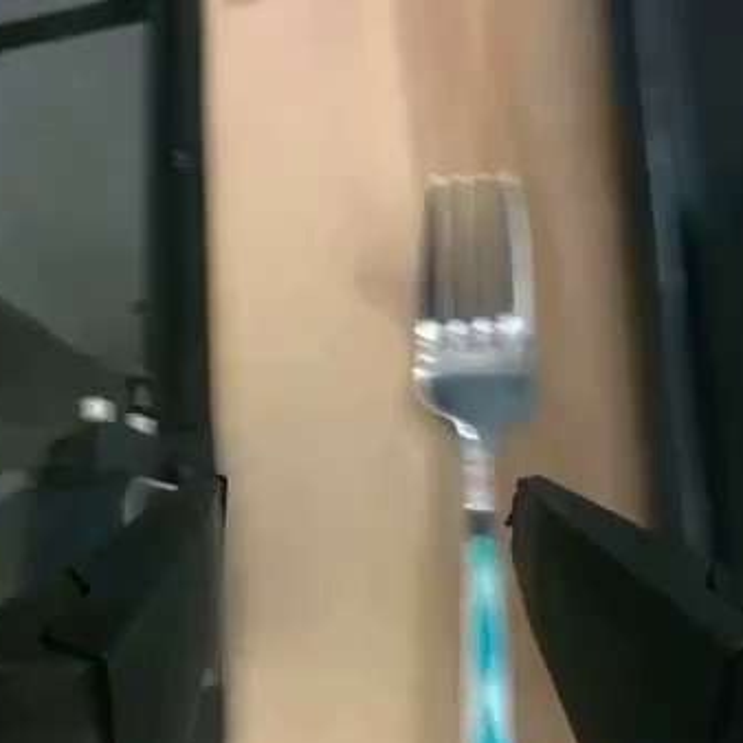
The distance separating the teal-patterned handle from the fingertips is 8.5 centimetres.
